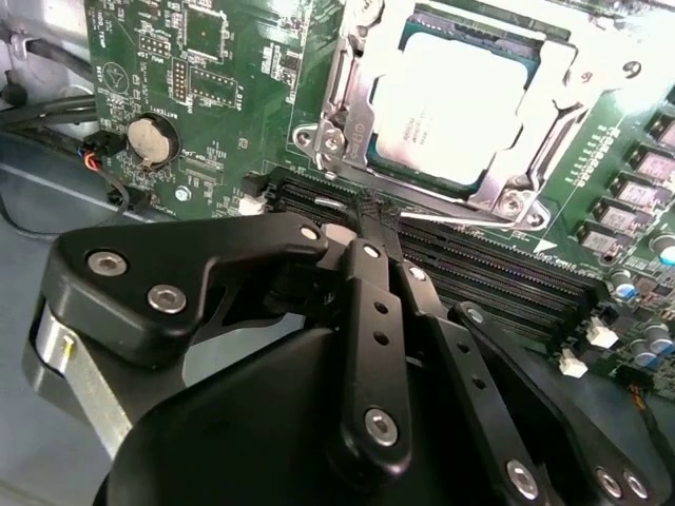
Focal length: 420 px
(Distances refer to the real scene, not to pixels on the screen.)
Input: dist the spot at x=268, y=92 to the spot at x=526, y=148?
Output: Approx. 95 millimeters.
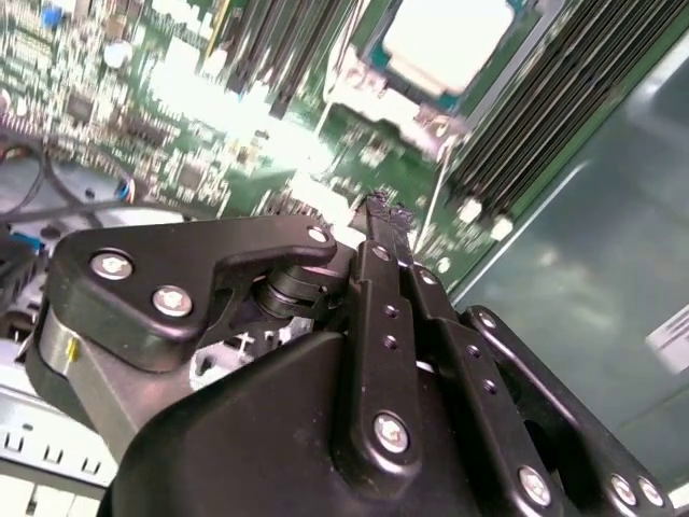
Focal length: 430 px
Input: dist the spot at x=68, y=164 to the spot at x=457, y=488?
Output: Approx. 248 millimeters.
